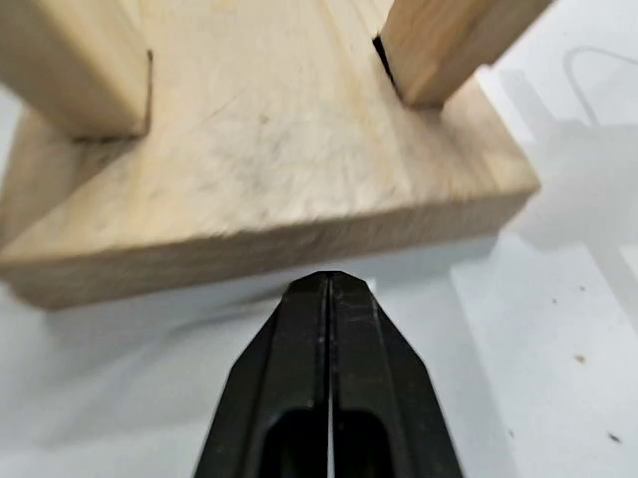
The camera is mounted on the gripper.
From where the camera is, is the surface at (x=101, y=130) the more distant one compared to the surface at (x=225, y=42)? No.
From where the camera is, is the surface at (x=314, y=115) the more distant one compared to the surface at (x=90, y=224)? Yes.
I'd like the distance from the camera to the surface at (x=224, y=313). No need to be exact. ~87 millimeters.
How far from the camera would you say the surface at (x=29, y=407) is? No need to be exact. ~74 millimeters.
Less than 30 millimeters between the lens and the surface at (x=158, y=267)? No.
